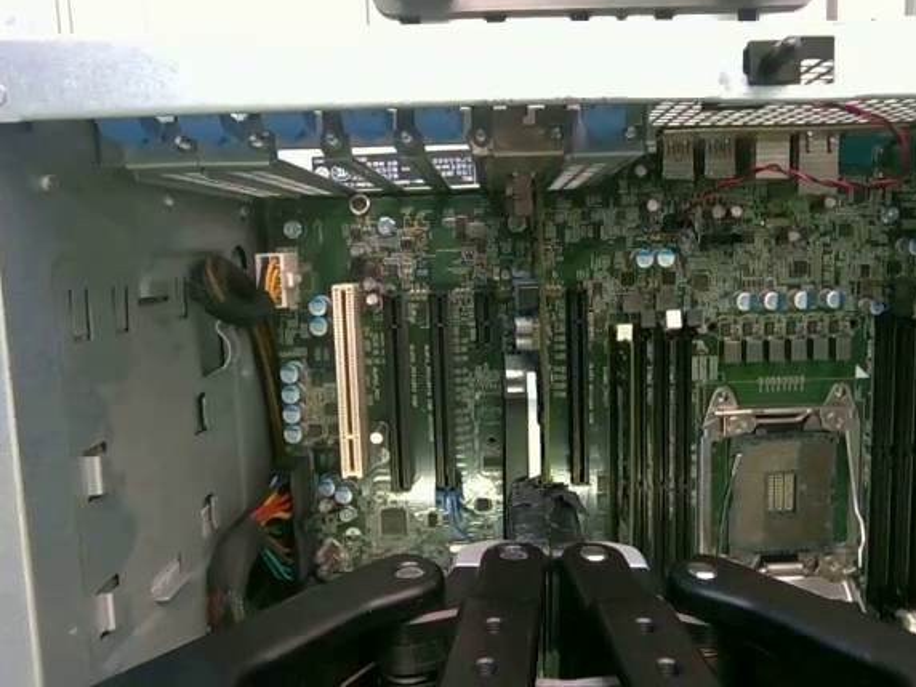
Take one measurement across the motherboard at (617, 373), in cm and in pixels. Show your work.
Actual size ≈ 28.4 cm
Edges: (281, 366), (901, 380)
Apparent size = √((901 − 281)² + (380 − 366)²) = 620 px
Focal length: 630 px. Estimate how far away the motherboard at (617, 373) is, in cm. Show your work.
Depth = focal length × actual size ÷ apparent size = 630 × 28.4 ÷ 620 = 28.9 cm
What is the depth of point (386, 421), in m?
0.289
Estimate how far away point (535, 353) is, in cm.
22.8
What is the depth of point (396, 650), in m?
0.093
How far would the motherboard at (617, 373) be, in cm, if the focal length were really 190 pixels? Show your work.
Depth = focal length × actual size ÷ apparent size = 190 × 28.4 ÷ 620 = 8.7 cm
